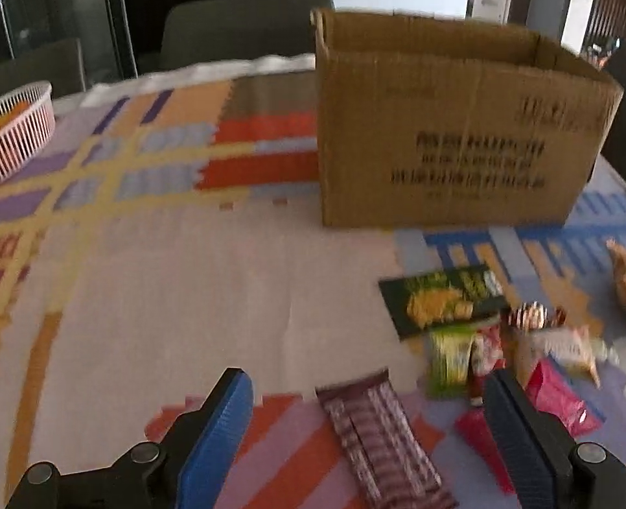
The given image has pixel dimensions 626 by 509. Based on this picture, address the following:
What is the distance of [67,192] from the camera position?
1.347 ft

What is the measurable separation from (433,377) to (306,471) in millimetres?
95

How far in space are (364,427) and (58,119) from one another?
70.7 cm

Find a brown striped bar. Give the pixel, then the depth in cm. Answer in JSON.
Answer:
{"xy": [385, 459], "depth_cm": 19.4}

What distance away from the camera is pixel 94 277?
1.021 ft

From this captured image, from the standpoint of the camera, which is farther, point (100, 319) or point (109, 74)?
point (109, 74)

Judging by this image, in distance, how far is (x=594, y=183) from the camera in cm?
37.7

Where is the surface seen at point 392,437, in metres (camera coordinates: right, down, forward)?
(0.042, 0.102, 0.202)

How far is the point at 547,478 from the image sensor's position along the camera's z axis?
0.060 metres

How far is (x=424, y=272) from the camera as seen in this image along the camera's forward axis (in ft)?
0.970

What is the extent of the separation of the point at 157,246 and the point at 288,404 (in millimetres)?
187

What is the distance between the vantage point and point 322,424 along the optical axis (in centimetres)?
21.9

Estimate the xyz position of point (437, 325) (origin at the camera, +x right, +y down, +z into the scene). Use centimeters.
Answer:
(8.1, 4.7, 25.1)

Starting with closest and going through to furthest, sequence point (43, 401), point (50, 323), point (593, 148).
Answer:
point (43, 401) < point (593, 148) < point (50, 323)

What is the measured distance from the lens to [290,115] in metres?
0.490

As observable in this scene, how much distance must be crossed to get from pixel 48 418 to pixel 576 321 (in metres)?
0.398

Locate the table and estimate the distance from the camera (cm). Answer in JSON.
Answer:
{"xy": [177, 284], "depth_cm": 30.1}

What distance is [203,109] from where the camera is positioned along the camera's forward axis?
52.5cm

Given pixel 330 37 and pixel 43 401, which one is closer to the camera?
pixel 43 401

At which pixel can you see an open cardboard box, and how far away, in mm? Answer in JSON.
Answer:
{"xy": [455, 122], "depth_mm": 250}
